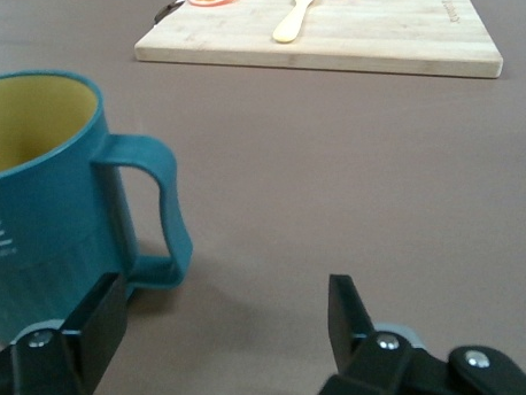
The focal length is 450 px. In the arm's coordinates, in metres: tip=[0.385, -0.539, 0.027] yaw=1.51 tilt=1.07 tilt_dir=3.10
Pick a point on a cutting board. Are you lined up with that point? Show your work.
Cutting board: pixel (407, 25)
Going straight down, the gripper lands at: (234, 361)
Offset right in the picture ≈ 0.163 m
Offset up in the picture ≈ 0.320 m
Picture right, in the arm's axes = (cos(yaw), sin(yaw)) = (cos(1.51), sin(1.51)) = (0.061, 0.998)
Picture up, in the arm's axes = (-sin(yaw), cos(yaw)) = (-0.998, 0.061)
Move = offset right × picture right + offset up × picture up = 0.163 × (0.061, 0.998) + 0.320 × (-0.998, 0.061) = (-0.309, 0.182) m
New position = tip + move = (0.385, -0.539) + (-0.309, 0.182) = (0.076, -0.357) m
Distance to move = √((-0.309)² + 0.182²) = 0.359 m
Lined up (within 0.02 m)? 0.359 ≥ 0.02, so no
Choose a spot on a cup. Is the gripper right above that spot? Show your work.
Cup: pixel (1, 173)
Going straight down, the gripper lands at: (234, 361)
Offset right in the picture ≈ -0.066 m
Offset up in the picture ≈ 0.008 m
Picture right, in the arm's axes = (cos(yaw), sin(yaw)) = (cos(1.51), sin(1.51)) = (0.061, 0.998)
Picture up, in the arm's axes = (-sin(yaw), cos(yaw)) = (-0.998, 0.061)
Move = offset right × picture right + offset up × picture up = -0.066 × (0.061, 0.998) + 0.008 × (-0.998, 0.061) = (-0.012, -0.065) m
New position = tip + move = (0.385, -0.539) + (-0.012, -0.065) = (0.373, -0.604) m
Distance to move = √((-0.012)² + (-0.065)²) = 0.066 m
Lined up (within 0.02 m)? 0.066 ≥ 0.02, so no
